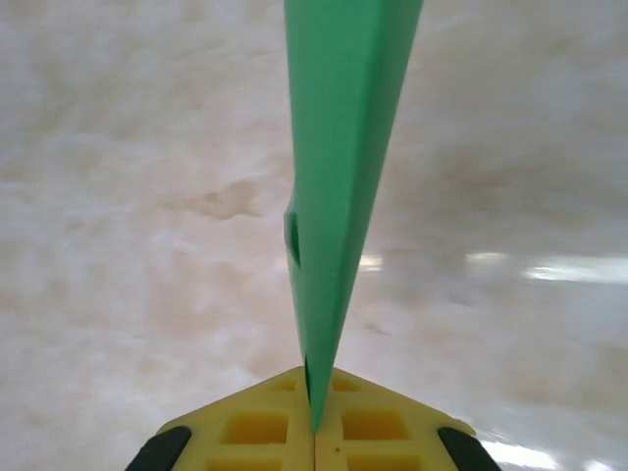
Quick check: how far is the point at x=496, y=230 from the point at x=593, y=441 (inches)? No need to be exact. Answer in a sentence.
The actual distance between the point at x=496, y=230 and the point at x=593, y=441 is close to 5 in.

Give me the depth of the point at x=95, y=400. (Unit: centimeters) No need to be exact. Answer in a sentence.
The point at x=95, y=400 lies at roughly 29 cm from the camera.

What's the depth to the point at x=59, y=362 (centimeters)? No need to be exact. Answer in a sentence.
In camera coordinates, the point at x=59, y=362 has a depth of 30 cm.

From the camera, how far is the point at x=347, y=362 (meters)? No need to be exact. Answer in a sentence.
The distance between the lens and the point at x=347, y=362 is 0.24 m.

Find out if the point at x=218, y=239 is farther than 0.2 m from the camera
yes

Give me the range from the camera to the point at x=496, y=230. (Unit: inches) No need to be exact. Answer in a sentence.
The z-distance from the camera to the point at x=496, y=230 is 9 in.

